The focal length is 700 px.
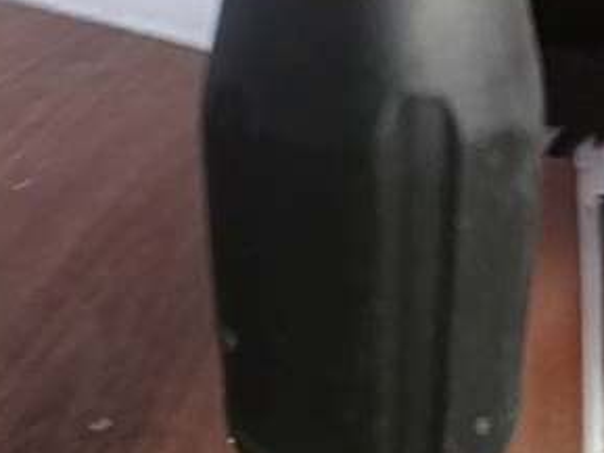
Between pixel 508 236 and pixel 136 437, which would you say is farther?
pixel 136 437

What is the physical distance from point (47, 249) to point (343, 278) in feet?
1.308

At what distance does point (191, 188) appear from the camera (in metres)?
0.475

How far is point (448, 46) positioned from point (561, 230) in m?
0.509

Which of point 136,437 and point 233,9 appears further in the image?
point 136,437

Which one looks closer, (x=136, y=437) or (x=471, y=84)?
(x=471, y=84)

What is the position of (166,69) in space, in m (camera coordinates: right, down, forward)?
(-0.119, -0.135, 0.594)

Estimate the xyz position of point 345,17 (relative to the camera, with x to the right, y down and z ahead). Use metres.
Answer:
(0.002, -0.012, 0.038)

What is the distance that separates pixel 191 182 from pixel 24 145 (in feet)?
0.423

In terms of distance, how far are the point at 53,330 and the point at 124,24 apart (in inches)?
15.09

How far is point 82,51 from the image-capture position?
60.0 cm

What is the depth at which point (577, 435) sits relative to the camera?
36.4 centimetres

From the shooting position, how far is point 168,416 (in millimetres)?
337

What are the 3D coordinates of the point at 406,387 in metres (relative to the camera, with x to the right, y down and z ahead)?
(0.007, 0.011, 0.045)

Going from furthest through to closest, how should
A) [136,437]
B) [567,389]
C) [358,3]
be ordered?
1. [567,389]
2. [136,437]
3. [358,3]

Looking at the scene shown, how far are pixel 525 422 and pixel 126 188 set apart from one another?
294 mm

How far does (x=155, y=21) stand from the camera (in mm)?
706

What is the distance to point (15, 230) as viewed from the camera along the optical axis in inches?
16.39

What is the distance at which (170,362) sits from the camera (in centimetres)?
36.4

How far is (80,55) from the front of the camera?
1.940 ft

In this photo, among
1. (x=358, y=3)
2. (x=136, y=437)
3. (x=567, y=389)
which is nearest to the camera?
(x=358, y=3)

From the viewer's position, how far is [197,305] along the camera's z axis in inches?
15.58
